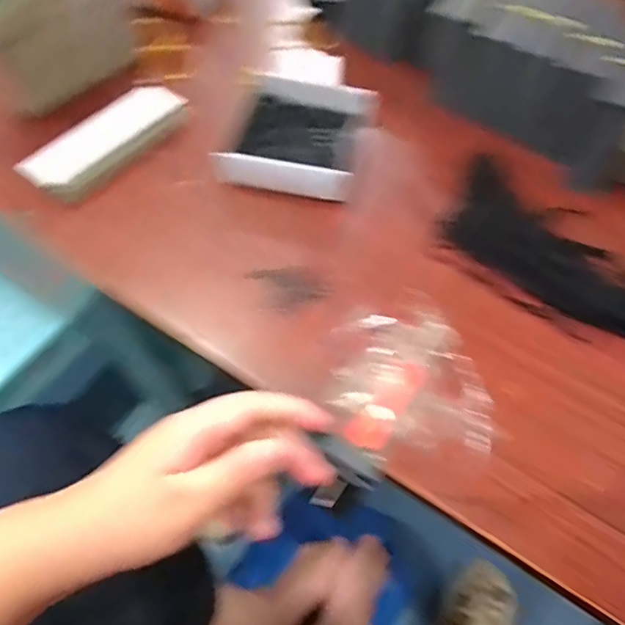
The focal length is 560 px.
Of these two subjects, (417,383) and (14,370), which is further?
(14,370)

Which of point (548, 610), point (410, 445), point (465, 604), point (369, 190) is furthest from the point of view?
point (548, 610)

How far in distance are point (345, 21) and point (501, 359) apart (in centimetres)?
37.1

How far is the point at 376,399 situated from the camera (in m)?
0.358

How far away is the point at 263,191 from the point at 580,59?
27.1cm

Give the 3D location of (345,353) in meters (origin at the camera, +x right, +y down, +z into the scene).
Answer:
(0.022, 0.028, 0.380)

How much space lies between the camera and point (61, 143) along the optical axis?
441 millimetres

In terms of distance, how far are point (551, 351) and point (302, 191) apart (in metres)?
0.215

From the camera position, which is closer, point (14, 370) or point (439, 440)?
point (439, 440)

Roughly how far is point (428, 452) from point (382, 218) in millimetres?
181

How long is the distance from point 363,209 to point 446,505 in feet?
0.731

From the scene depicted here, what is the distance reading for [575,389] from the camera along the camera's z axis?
0.369 m

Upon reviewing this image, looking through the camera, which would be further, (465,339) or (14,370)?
(14,370)

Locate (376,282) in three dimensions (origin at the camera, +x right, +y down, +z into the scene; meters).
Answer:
(0.046, -0.021, 0.405)

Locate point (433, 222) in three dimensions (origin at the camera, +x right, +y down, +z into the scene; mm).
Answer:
(93, -69, 433)

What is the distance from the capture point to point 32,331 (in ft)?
2.235

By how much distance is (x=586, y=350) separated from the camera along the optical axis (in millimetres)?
386

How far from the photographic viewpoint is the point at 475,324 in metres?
0.395

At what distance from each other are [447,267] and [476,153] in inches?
4.83

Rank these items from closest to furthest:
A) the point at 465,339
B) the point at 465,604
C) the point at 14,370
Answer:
the point at 465,339 < the point at 14,370 < the point at 465,604

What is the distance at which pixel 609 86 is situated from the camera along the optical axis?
17.21 inches

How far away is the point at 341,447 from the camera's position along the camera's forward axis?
0.334 meters

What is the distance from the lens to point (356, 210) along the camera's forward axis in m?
0.435
